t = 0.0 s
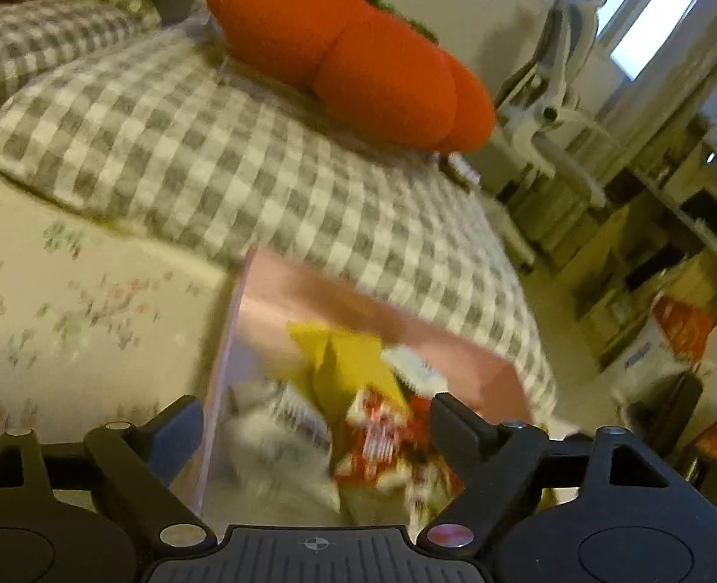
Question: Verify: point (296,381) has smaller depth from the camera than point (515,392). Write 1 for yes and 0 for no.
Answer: 1

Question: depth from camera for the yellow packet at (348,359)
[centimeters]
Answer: 27.7

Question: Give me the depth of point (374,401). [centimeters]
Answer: 24.3

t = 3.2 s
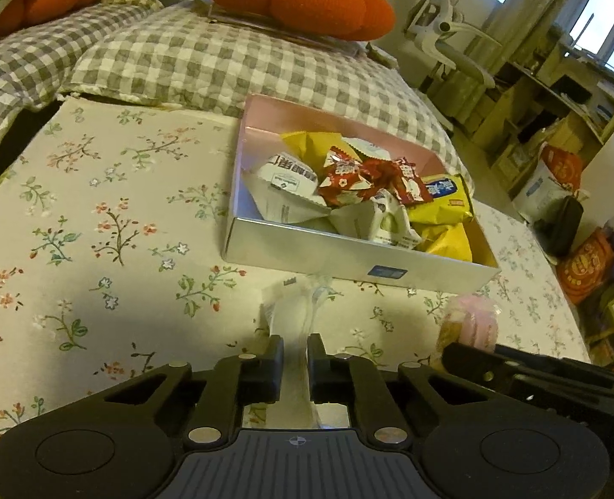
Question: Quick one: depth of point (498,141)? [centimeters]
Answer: 191.5

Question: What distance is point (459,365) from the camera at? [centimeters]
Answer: 15.3

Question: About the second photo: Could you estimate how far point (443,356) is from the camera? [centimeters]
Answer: 16.4

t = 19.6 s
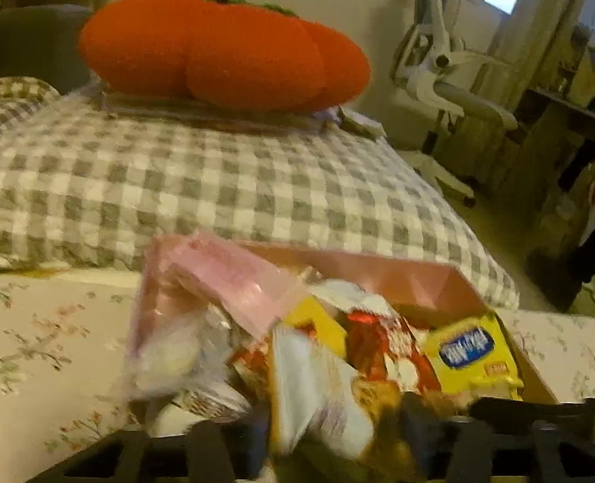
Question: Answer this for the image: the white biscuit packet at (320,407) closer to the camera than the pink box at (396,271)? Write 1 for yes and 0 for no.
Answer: 1

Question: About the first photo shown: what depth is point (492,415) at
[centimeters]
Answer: 38.3

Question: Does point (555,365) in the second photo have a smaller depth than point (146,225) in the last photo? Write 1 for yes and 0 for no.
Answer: 1

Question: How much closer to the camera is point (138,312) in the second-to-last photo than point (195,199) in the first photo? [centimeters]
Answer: 12.9

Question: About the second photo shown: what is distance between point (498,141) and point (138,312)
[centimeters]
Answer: 244.1

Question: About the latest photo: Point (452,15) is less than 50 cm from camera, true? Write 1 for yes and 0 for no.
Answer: 0

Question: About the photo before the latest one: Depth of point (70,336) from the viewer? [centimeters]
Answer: 14.3

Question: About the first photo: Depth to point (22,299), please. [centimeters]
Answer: 20.8

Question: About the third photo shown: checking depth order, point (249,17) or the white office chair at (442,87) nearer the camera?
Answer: point (249,17)

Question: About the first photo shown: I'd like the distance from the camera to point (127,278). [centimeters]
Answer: 26.8

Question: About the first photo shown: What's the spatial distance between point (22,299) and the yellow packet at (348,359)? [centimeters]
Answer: 19.9

